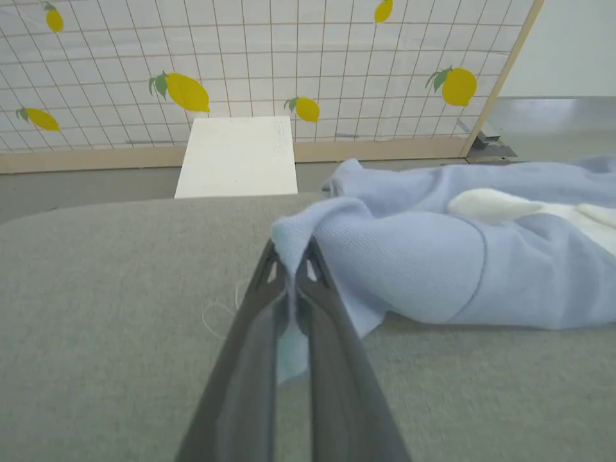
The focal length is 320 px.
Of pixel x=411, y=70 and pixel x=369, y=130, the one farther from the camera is pixel x=369, y=130.
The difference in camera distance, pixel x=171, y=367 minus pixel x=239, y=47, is -0.423 meters.
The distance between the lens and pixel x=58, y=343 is 0.172 meters.
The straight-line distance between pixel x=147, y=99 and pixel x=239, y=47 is 0.236 meters.
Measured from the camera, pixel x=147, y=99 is 0.647 meters away.
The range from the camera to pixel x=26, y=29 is 0.502 meters.
